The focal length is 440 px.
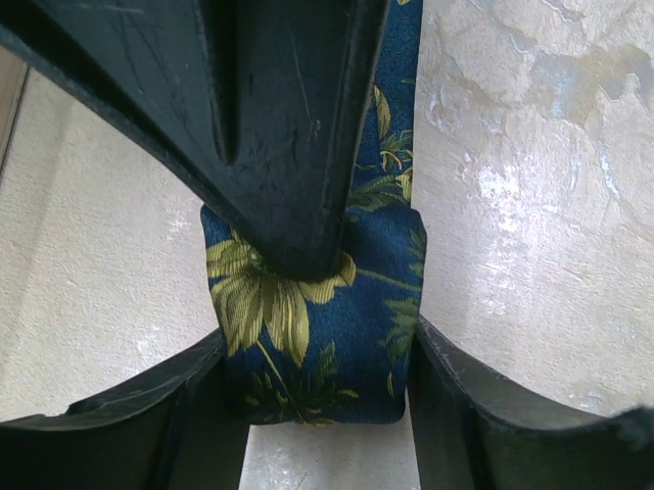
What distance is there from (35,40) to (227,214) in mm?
40

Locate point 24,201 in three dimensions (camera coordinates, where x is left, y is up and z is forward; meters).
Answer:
(0.109, 0.016, 0.164)

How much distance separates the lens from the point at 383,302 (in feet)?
0.34

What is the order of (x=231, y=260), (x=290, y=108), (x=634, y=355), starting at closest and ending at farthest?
(x=290, y=108), (x=231, y=260), (x=634, y=355)

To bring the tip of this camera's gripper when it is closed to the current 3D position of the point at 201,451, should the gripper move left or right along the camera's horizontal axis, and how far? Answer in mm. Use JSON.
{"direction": "left", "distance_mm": 27}

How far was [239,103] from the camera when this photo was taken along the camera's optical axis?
0.07 m

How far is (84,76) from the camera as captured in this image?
7.1 centimetres

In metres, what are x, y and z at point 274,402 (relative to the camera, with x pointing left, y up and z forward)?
(0.012, -0.038, 0.106)

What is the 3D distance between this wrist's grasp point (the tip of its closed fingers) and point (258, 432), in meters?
0.05

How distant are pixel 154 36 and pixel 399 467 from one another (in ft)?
0.49

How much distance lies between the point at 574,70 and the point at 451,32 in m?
0.05

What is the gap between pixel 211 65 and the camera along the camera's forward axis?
0.07 meters

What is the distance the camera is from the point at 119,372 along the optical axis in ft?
0.52

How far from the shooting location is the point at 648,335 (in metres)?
0.15

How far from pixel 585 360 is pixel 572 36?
12.0 centimetres

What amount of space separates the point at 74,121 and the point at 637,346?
0.22 meters

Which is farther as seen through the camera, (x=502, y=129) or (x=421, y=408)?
(x=502, y=129)

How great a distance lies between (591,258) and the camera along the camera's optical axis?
6.04 inches

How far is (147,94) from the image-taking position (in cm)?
7.3

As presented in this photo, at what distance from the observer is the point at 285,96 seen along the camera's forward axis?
68 millimetres

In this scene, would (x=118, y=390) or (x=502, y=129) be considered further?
(x=502, y=129)

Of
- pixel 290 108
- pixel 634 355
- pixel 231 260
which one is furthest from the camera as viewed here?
pixel 634 355

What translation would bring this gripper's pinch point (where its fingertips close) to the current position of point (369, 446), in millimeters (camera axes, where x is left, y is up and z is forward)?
(-13, -46, 5)

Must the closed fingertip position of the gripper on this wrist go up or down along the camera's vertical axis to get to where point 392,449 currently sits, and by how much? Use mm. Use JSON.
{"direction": "down", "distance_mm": 47}

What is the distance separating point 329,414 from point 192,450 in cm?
3.6

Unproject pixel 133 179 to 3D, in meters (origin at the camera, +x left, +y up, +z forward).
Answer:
(0.069, 0.024, 0.163)

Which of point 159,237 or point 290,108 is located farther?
point 159,237
